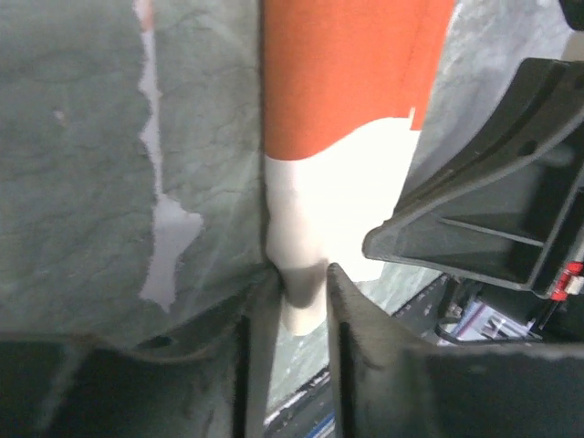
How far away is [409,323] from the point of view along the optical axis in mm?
322

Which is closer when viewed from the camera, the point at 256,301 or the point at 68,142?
the point at 68,142

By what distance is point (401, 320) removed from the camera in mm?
303

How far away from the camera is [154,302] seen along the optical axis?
0.117 metres

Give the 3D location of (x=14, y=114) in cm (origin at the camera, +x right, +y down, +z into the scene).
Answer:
(-5.0, -1.9, 7.3)

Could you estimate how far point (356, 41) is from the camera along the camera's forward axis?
4.04 inches

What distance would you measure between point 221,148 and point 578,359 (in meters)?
0.093

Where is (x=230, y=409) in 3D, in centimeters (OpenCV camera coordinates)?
(-0.9, 2.7, 5.5)

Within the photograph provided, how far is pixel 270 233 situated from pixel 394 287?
5.91 inches

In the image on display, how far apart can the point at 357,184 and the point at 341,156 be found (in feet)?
0.063

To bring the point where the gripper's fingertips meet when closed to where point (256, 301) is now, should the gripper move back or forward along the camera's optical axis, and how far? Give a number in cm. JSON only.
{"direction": "back", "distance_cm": 4.6}

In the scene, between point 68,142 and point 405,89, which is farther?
point 405,89

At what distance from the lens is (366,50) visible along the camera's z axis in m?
0.107

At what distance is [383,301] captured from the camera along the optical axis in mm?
256

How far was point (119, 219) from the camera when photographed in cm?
9.7

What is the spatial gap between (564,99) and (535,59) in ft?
0.113

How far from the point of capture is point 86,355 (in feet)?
0.112

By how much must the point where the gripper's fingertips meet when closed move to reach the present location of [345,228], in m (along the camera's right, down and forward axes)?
(0.018, -0.015, 0.002)

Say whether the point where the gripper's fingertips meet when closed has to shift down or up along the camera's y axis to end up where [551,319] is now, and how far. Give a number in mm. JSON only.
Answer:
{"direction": "down", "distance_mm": 77}

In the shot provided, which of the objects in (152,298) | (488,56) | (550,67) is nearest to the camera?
(152,298)

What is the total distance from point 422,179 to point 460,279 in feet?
0.589

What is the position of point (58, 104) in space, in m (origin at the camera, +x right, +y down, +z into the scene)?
(-0.044, -0.022, 0.077)

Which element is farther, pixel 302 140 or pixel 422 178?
pixel 422 178

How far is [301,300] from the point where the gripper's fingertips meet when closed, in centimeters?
1.4

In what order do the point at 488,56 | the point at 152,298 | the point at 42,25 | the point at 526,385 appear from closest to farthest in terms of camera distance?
the point at 526,385
the point at 42,25
the point at 152,298
the point at 488,56

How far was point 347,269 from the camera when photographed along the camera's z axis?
170 millimetres

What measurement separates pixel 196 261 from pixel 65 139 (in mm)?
53
